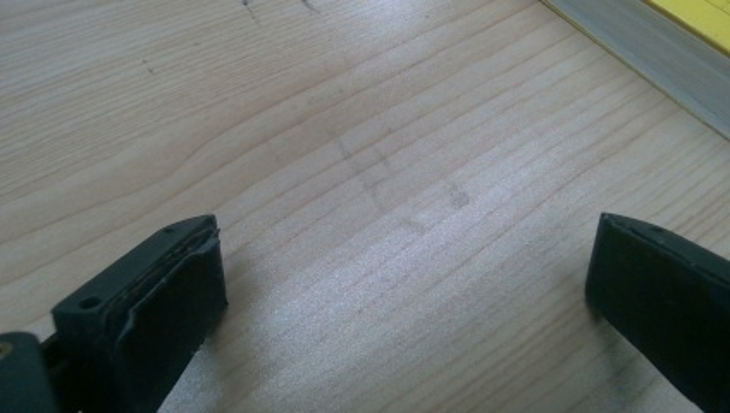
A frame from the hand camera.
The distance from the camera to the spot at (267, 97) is 128 mm.
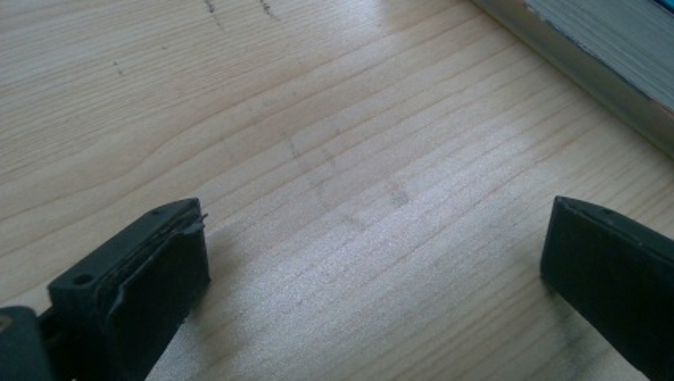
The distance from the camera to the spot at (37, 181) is 113 mm.
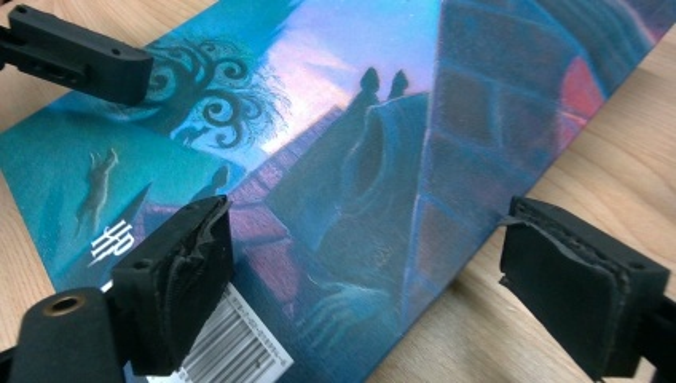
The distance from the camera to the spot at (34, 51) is 124 mm.
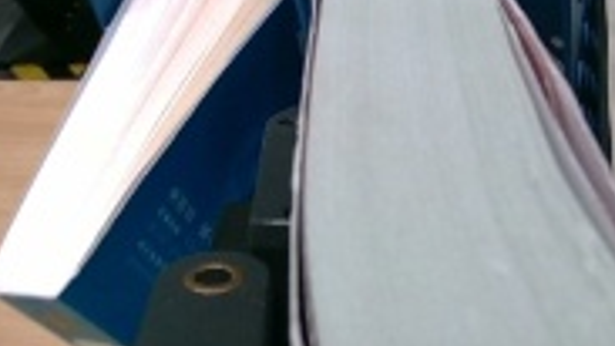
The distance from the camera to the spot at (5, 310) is 540 mm.
